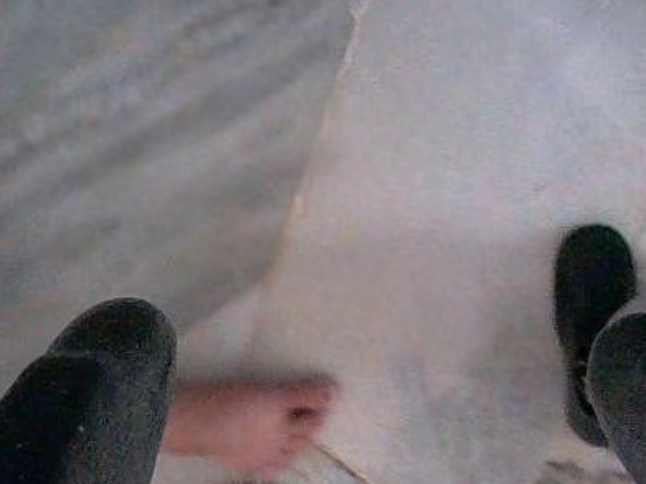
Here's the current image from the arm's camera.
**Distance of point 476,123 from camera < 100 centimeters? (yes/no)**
yes

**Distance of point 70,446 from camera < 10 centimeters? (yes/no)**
yes

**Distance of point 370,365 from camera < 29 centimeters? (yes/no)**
no

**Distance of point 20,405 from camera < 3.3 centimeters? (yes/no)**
no

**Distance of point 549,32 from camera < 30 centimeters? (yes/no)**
no

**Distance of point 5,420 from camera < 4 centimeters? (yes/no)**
no

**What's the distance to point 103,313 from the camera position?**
about 9.7 centimeters

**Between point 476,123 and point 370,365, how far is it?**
about 25.4 centimeters

